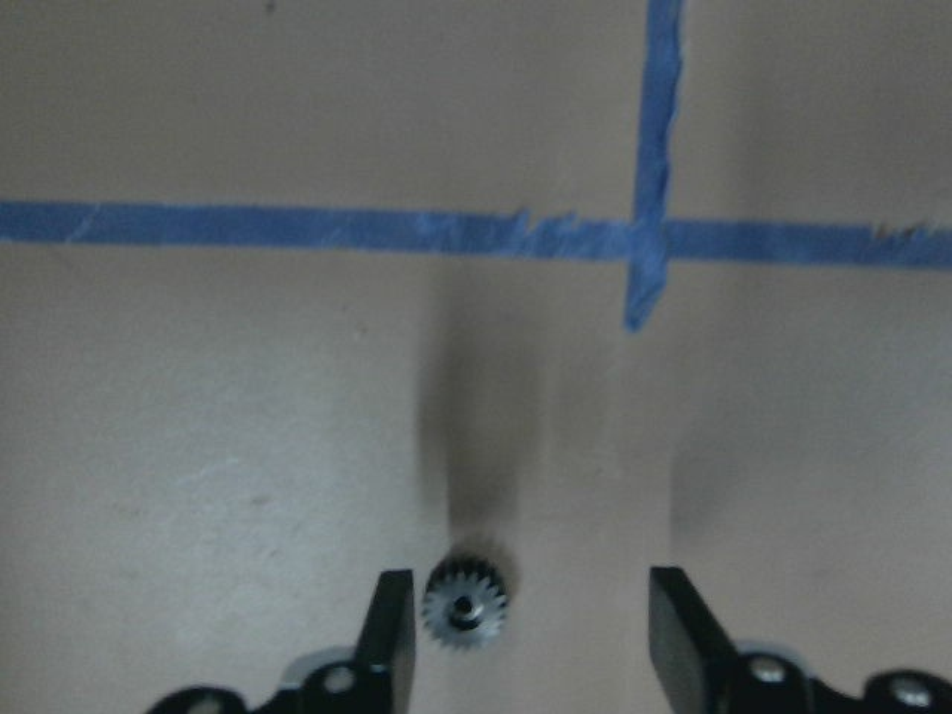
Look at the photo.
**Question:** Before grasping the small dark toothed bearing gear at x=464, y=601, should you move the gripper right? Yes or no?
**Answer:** No

